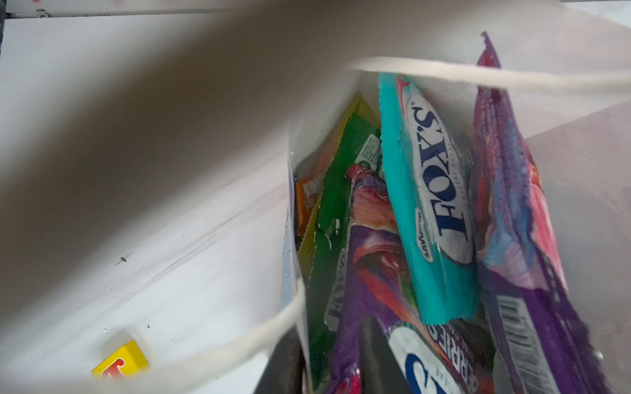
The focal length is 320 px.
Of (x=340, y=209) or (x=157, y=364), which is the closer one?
(x=340, y=209)

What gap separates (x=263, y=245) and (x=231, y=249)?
32 mm

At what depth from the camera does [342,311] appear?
0.425 ft

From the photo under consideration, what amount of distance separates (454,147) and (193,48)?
0.324m

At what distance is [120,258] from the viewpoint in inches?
12.70

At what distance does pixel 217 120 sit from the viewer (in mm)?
354

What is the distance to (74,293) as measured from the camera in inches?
12.38

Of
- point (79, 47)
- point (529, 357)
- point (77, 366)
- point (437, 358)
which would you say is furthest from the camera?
point (79, 47)

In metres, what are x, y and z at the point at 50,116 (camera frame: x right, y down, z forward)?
(-0.273, -0.080, 0.338)

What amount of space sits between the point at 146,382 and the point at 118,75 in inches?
11.35

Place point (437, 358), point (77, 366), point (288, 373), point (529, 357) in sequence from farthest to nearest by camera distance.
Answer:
1. point (77, 366)
2. point (437, 358)
3. point (529, 357)
4. point (288, 373)

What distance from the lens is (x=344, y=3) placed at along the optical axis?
0.400 m

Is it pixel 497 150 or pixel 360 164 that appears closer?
pixel 497 150

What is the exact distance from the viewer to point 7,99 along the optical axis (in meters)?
0.337

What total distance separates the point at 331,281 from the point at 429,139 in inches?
3.35

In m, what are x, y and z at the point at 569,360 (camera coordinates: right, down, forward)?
(0.071, 0.042, 0.090)

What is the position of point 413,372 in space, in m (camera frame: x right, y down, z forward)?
(0.035, 0.057, 0.120)

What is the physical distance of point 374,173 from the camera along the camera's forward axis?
0.590ft

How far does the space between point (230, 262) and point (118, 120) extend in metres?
0.185

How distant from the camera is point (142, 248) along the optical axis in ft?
1.067

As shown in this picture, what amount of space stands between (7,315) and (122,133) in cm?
17.5

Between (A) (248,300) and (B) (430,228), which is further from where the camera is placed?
(A) (248,300)

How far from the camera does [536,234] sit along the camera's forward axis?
0.099 m
